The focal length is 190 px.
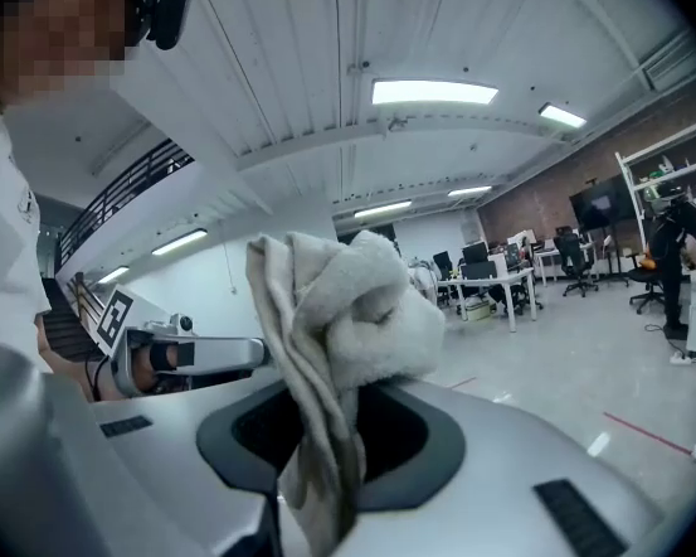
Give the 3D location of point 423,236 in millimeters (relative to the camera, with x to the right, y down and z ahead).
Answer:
(1900, -1055, 4575)

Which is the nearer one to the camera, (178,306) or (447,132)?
(447,132)

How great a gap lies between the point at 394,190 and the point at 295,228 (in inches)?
88.78

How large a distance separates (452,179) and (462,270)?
2.265 metres

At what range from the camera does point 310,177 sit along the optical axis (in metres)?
2.633

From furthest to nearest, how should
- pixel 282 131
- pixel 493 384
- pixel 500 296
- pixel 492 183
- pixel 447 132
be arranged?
1. pixel 492 183
2. pixel 500 296
3. pixel 447 132
4. pixel 282 131
5. pixel 493 384

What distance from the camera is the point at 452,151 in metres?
2.672

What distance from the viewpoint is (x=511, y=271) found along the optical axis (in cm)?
223.5

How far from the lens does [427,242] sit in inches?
180.19

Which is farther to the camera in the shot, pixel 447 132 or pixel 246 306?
pixel 246 306

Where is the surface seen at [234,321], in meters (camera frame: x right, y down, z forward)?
(-1.970, 0.763, 2.952)

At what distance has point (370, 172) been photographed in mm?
2911

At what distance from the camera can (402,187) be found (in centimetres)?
372.8

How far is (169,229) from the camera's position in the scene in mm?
2478

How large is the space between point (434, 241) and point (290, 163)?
3.839m

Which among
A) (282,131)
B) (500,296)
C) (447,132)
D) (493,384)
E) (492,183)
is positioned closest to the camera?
(493,384)

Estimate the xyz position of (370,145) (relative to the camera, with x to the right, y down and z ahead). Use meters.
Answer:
(0.321, -1.770, 2.239)

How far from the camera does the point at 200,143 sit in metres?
1.136

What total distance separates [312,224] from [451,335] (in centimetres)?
290.9

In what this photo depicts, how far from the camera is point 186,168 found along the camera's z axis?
5.396 ft

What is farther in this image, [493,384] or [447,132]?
[447,132]

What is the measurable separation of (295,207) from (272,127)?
5.248 feet

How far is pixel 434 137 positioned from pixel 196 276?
15.079ft
